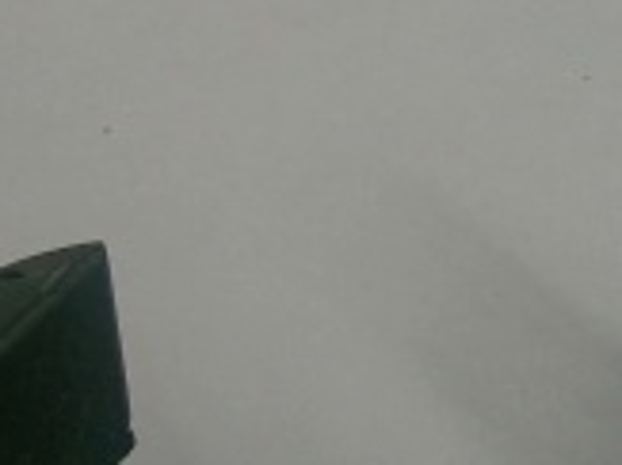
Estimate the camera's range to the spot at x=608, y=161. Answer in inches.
Roughly 6.1 inches

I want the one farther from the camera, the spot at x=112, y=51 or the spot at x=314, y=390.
The spot at x=112, y=51

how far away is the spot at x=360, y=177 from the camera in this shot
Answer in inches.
Roughly 6.9 inches

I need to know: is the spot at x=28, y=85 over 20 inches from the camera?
No

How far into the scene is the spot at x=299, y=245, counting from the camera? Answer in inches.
Roughly 6.8 inches

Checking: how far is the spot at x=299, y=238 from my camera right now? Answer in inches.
Roughly 6.8 inches

